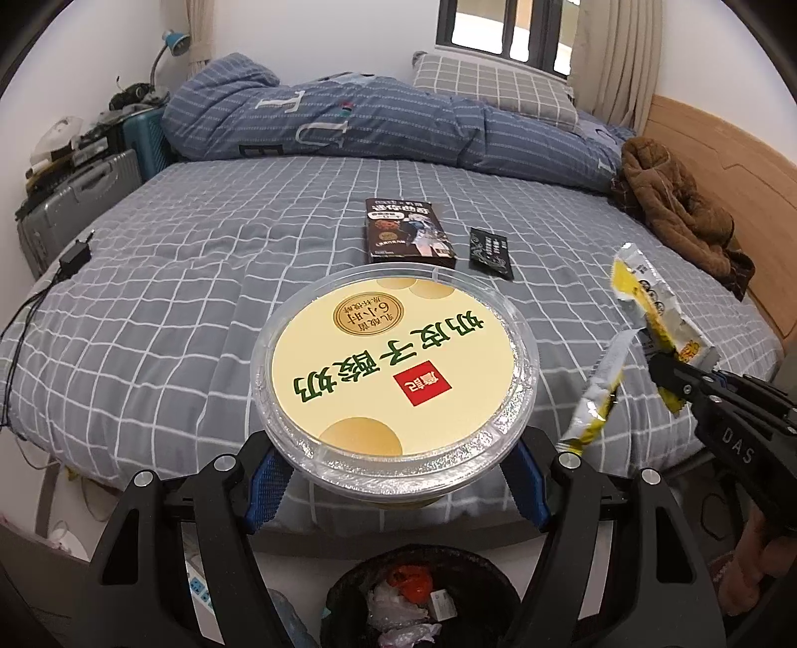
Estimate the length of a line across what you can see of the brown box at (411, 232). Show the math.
Actual size ≈ 9.2 cm
Endpoints: (366, 229), (446, 236)
Size in the image = √((446 − 366)² + (236 − 229)²) = 80 px
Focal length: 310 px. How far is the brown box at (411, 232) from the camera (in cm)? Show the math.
Distance = focal length × actual size ÷ size in the image = 310 × 9.2 ÷ 80 = 35.6 cm
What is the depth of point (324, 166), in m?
0.72
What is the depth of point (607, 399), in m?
0.11
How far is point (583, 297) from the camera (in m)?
0.36
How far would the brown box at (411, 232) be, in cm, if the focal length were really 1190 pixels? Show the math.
Distance = focal length × actual size ÷ size in the image = 1190 × 9.2 ÷ 80 = 136.8 cm
